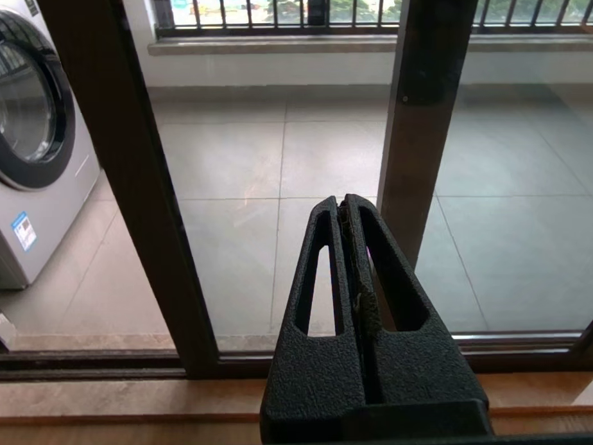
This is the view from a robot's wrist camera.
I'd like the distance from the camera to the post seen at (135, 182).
605 mm.

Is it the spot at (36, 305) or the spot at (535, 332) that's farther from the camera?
The spot at (36, 305).

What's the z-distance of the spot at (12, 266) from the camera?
1159 mm.

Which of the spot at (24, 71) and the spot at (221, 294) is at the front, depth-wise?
The spot at (221, 294).

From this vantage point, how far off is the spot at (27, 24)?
1142 mm.

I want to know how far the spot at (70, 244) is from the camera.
1458 mm.

